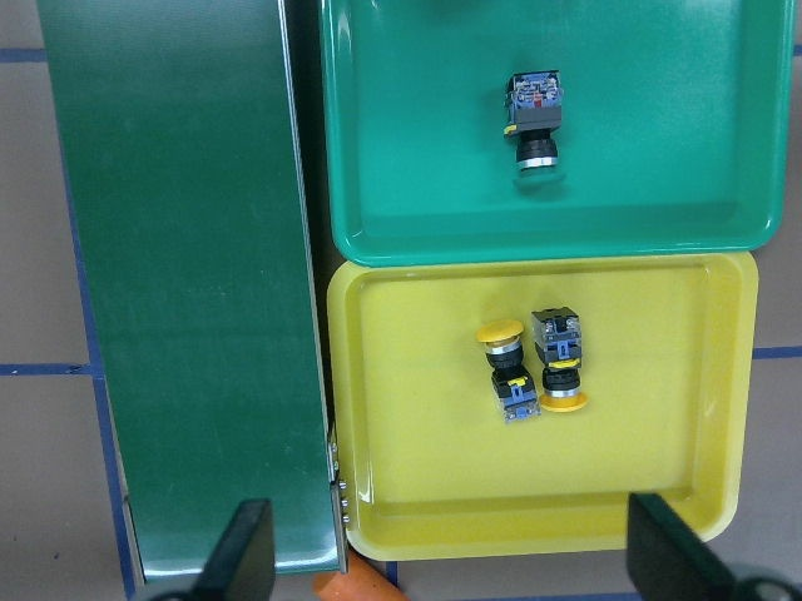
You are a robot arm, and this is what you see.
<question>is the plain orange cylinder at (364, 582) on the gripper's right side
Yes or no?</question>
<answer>No.</answer>
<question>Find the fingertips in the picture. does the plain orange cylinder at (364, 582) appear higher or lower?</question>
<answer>In the picture, the plain orange cylinder at (364, 582) appears lower than the fingertips.</answer>
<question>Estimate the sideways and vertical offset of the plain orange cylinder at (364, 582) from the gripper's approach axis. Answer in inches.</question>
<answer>Move the gripper 1.9 in to the left and 8.5 in down.</answer>
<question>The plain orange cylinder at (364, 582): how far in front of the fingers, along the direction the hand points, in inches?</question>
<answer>12.6 in more.</answer>
